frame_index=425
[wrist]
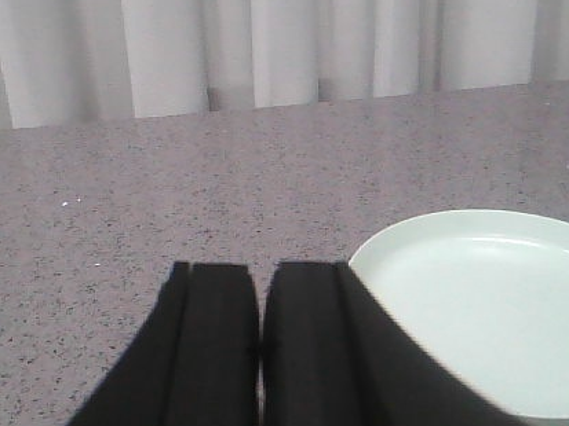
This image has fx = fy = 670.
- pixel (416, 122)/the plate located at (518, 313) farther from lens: pixel (416, 122)
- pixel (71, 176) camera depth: 61.0 centimeters
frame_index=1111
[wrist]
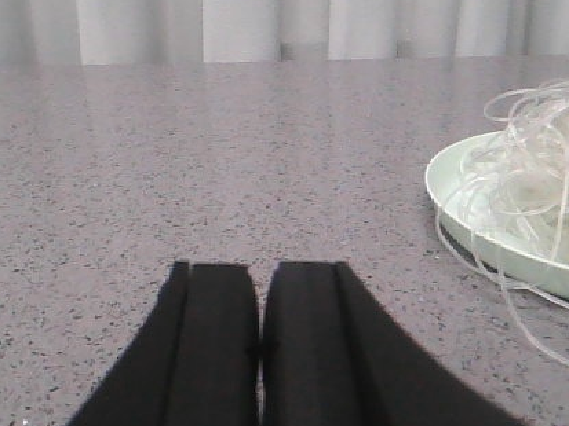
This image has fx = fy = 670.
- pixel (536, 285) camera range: 29.6 centimeters
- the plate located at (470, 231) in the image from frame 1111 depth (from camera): 30.7 centimeters
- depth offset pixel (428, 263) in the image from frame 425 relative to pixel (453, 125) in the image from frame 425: -20.4 centimeters
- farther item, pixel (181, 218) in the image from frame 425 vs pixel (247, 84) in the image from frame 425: pixel (247, 84) in the image from frame 425
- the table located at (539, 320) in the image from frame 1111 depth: 27.9 centimeters
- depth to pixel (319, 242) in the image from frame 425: 49.1 centimeters
